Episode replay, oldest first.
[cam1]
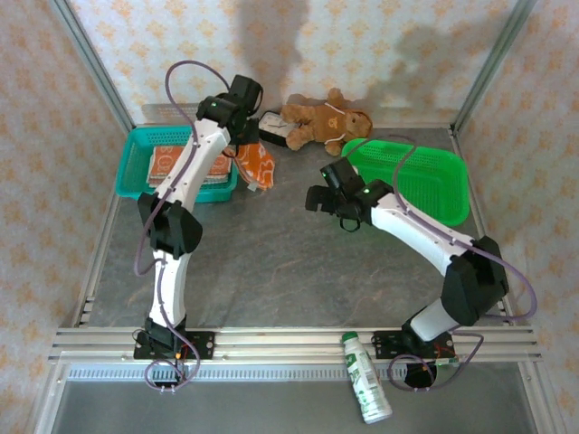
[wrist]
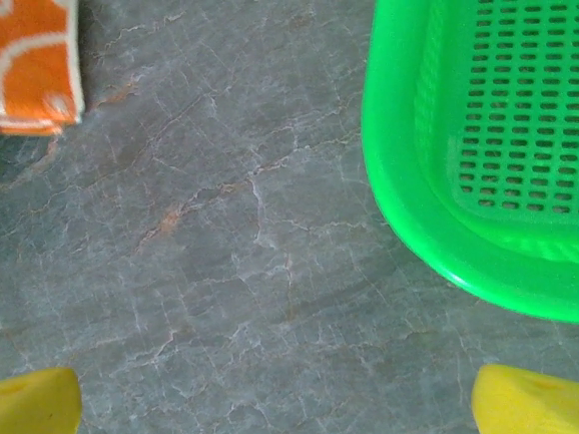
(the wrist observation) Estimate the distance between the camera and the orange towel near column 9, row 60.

It's roughly 10.0 in from the lens.

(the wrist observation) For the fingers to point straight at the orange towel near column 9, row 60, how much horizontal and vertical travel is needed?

Translate 6.9 in left and 2.6 in up.

